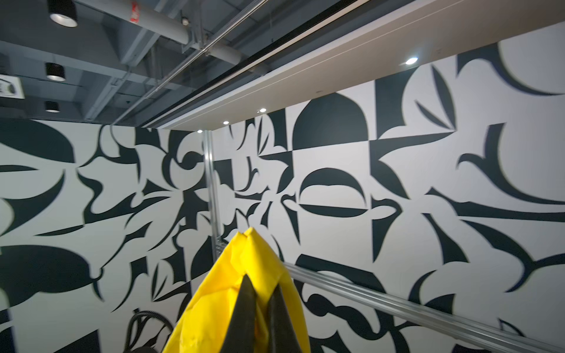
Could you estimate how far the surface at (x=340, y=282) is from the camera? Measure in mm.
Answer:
596 mm
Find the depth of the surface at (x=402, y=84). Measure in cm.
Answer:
45.2 cm
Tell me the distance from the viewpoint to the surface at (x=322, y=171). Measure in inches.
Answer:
23.8 in
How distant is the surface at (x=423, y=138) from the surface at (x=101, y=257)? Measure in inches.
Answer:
39.4 in
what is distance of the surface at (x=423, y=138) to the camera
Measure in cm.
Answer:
43.8 cm
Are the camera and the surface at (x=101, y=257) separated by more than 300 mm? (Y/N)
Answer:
Y
